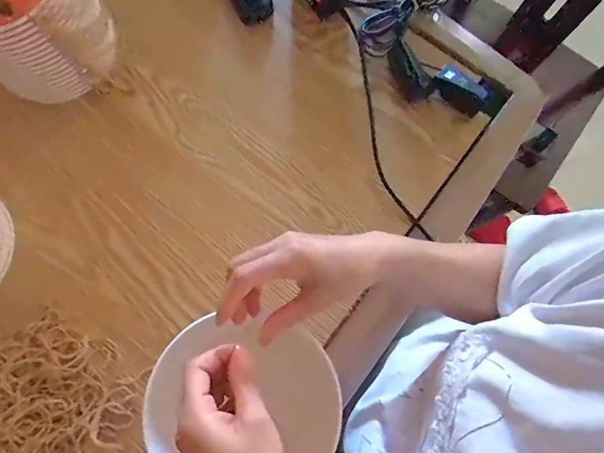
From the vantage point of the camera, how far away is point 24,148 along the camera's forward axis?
0.526 m

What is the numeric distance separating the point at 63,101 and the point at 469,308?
1.821 feet

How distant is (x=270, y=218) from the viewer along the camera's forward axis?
0.505 m

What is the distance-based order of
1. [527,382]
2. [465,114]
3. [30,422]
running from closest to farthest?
1. [527,382]
2. [30,422]
3. [465,114]

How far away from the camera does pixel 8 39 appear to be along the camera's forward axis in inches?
16.79

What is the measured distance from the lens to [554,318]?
0.870 ft

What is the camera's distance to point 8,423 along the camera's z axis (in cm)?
42.1

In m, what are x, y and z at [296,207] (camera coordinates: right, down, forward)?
(-0.007, -0.024, 0.511)

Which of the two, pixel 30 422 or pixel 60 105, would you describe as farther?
pixel 60 105

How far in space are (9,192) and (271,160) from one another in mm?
337

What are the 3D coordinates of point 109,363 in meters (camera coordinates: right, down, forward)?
(-0.221, 0.158, 0.462)

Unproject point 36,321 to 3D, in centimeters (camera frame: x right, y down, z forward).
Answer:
(-30.6, 10.9, 46.4)

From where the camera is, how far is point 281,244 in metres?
0.296

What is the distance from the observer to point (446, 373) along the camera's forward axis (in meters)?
0.328

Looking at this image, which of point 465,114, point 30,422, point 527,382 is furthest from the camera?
point 465,114

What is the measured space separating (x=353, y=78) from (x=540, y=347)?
39.5cm

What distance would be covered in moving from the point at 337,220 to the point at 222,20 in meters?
0.324

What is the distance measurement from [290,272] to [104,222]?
0.316 metres

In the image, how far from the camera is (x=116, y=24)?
55.0 centimetres

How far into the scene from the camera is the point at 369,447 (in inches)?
16.39

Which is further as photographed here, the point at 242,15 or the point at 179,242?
the point at 242,15

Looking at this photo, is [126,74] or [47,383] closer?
[47,383]

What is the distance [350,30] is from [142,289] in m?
0.427
